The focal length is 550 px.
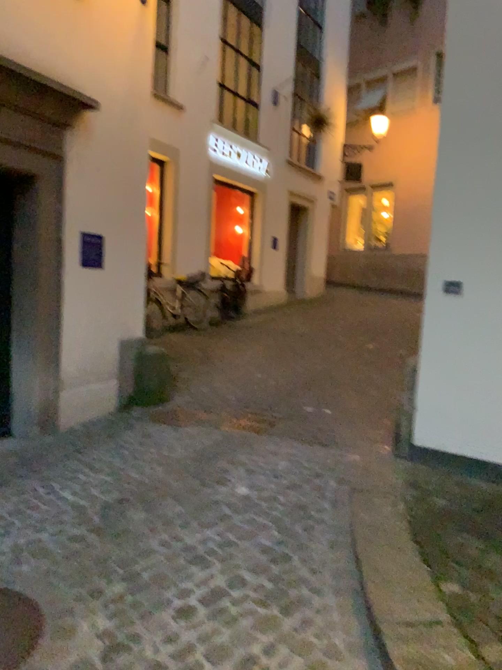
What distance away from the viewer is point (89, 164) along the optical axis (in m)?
4.50

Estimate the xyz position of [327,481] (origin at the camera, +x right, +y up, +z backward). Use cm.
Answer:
(47, -94, -337)

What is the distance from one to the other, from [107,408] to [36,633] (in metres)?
2.84

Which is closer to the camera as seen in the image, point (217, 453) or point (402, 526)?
point (402, 526)

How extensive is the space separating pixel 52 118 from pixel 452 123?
8.95 feet

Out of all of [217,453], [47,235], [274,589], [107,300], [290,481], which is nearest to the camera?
[274,589]

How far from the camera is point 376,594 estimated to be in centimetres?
221

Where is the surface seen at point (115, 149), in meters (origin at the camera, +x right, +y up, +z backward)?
(-1.15, 1.52, -4.71)

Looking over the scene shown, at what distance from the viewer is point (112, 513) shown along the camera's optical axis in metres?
2.92

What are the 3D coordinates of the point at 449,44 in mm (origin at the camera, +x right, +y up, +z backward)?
(1223, 1731, -3393)

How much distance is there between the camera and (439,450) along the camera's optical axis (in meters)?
3.57

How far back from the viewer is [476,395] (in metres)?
3.44

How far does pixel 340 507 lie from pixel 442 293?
149 centimetres

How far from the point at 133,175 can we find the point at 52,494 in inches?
113

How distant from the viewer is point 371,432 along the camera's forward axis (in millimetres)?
4664

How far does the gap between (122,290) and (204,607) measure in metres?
3.29

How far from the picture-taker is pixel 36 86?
3.92 meters

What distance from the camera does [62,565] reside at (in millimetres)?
2412

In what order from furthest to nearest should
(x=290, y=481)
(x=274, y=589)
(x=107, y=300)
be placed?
(x=107, y=300), (x=290, y=481), (x=274, y=589)

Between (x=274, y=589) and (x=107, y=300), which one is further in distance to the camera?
(x=107, y=300)

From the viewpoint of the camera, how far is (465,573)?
2318 mm

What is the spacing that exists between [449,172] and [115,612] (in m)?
3.01
